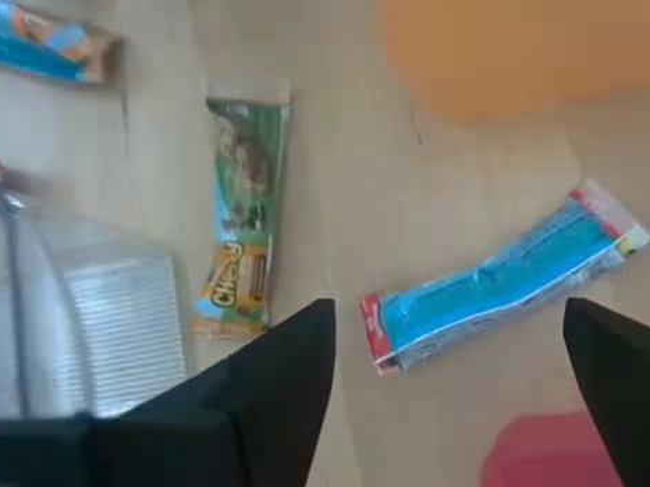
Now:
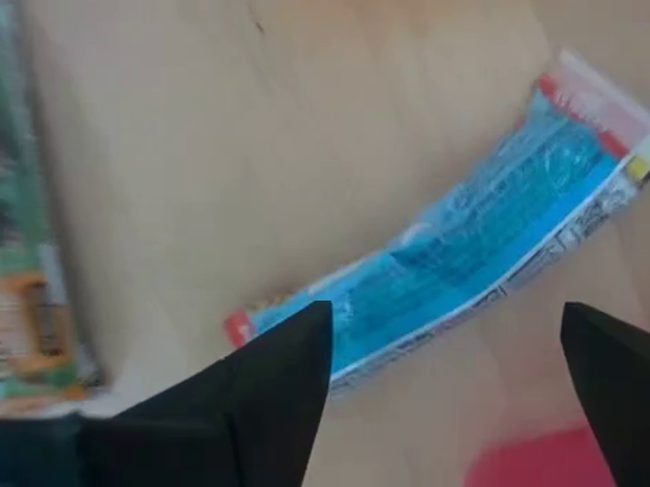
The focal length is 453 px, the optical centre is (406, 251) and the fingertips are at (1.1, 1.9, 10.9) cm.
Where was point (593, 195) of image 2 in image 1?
[597, 255]
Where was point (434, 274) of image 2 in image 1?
[500, 282]
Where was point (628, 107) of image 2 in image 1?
[622, 212]
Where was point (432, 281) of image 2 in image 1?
[498, 285]
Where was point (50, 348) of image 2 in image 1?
[256, 295]
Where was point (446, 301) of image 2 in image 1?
[505, 299]
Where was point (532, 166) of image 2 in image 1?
[563, 233]
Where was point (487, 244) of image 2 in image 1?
[533, 269]
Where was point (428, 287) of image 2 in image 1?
[495, 289]
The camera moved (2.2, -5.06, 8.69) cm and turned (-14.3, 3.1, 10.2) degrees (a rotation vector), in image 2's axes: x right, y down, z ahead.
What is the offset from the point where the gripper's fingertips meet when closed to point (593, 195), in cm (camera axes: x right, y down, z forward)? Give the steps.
Same point in image 1: (597, 255)
Lens distortion: small
Corrected for the turn = (597, 255) rotated by (14.3, -3.1, -10.2) degrees = (563, 109)
Disparity in y = 109 - 195 = -86 px
Pixels from centre = 109 - 251 = -142 px
Depth = (focal length · move down - pixels from centre · move ahead) / disparity = (453 · (-5.06) - (-142) · 8.69) / (-86) = (-2292.18 - (-1233.98)) / (-86) = -1058.2 / (-86) = 12.3 cm
Right of the camera = (x - centre x) · depth / focal length = (593 - 406) · 12.3 / 453 = 5.1 cm
Down from the camera = (y - centre y) · depth / focal length = (195 - 251) · 12.3 / 453 = -1.5 cm
Offset = (right, down, depth) - fingertips = (5.1, -1.5, 12.3) - (1.1, 1.9, 10.9) = (4.0, -3.4, 1.4) cm
Is that point where the fingertips would close? no
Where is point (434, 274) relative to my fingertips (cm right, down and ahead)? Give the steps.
Same point in image 1: (500, 282)
Lens distortion: small
Corrected for the turn = (500, 282) rotated by (14.3, -3.1, -10.2) degrees = (470, 154)
Disparity in y = 154 - 274 = -120 px
Pixels from centre = 154 - 251 = -97 px
Depth = (focal length · move down - pixels from centre · move ahead) / disparity = (453 · (-5.06) - (-97) · 8.69) / (-120) = (-2292.18 - (-842.93)) / (-120) = -1449.25 / (-120) = 12.1 cm
Right of the camera = (x - centre x) · depth / focal length = (434 - 406) · 12.1 / 453 = 0.7 cm
Down from the camera = (y - centre y) · depth / focal length = (274 - 251) · 12.1 / 453 = 0.6 cm
Offset = (right, down, depth) - fingertips = (0.7, 0.6, 12.1) - (1.1, 1.9, 10.9) = (-0.4, -1.3, 1.2) cm
Is that point where the fingertips would close? no
